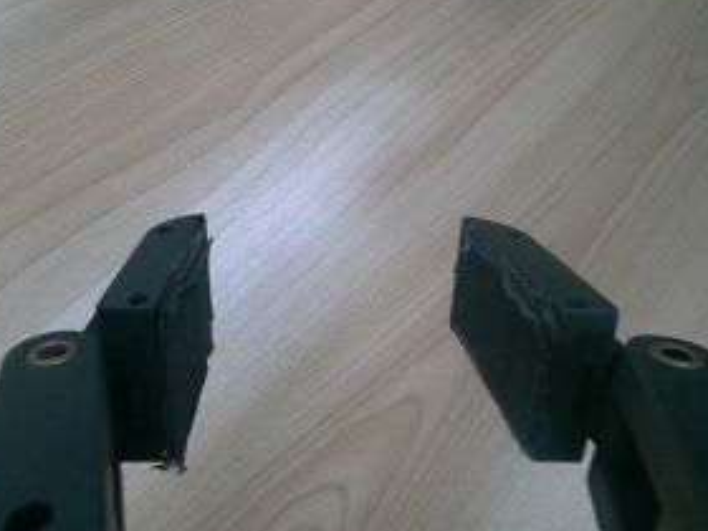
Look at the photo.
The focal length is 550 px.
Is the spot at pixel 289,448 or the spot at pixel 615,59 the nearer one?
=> the spot at pixel 289,448
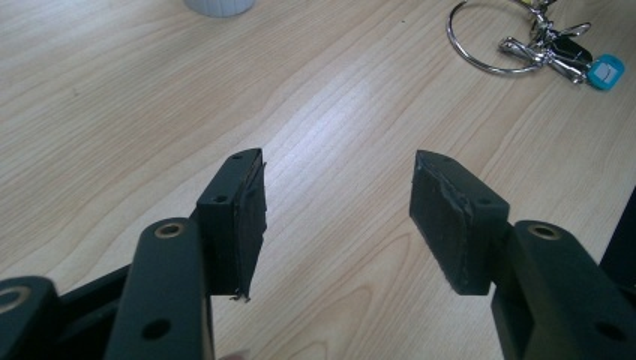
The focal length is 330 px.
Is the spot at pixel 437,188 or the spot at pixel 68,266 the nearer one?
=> the spot at pixel 437,188
